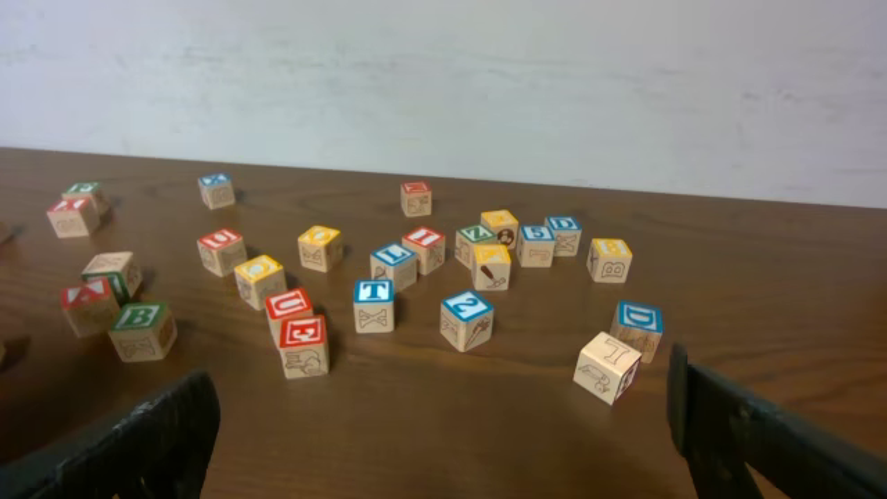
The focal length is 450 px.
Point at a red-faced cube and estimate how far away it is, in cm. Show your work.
Pixel: (423, 241)
Endpoints: (416, 228), (439, 266)
Span in pixels = √((439 - 416)² + (266 - 228)²) = 44 px
Physical span ≈ 4.2 cm
Depth = focal length · physical span / span in pixels = 450 · 4.2 / 44 = 43.0 cm
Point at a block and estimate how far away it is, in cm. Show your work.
Pixel: (607, 358)
Endpoints: (591, 391), (620, 343)
Span in pixels = √((620 - 591)² + (391 - 343)²) = 56 px
Physical span ≈ 3.9 cm
Depth = focal length · physical span / span in pixels = 450 · 3.9 / 56 = 31.3 cm
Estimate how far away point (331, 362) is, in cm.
32.8
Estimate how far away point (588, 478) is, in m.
0.26
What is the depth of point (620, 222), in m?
0.53
